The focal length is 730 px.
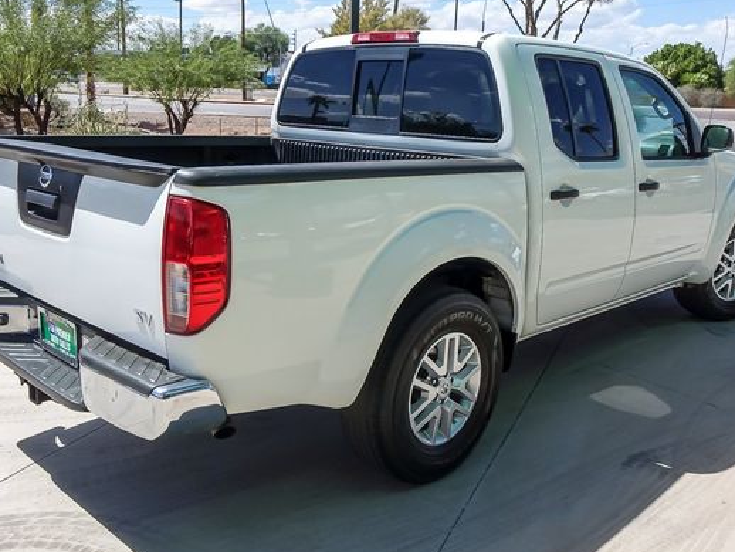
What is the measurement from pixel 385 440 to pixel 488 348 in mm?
724

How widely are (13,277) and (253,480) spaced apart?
4.58ft

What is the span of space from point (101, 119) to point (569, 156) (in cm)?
969

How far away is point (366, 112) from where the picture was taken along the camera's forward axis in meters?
4.24

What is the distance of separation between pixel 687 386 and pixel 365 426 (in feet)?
7.91

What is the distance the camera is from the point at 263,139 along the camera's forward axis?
490 centimetres

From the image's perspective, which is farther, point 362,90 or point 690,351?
point 690,351

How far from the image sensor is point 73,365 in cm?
294

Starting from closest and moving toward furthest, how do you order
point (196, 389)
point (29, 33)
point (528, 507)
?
point (196, 389) → point (528, 507) → point (29, 33)

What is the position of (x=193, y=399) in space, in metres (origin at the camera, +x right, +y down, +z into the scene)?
(-0.57, 0.40, 2.40)

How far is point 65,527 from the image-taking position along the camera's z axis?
2970 mm

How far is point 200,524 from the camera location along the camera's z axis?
302 cm

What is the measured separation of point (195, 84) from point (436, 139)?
1345 centimetres

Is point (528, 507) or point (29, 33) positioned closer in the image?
point (528, 507)

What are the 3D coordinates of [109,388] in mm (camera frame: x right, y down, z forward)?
(-881, 383, 2515)

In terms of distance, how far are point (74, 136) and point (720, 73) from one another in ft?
214

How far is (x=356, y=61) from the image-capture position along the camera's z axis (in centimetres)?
430

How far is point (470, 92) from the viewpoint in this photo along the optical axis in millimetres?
3723

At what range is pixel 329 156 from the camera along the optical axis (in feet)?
14.5

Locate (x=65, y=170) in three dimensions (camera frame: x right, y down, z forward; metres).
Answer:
(-1.16, -0.40, 2.79)

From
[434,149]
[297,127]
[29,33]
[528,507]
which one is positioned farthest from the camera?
[29,33]

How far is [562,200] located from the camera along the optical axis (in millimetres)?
3685

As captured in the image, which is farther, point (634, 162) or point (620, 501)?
point (634, 162)
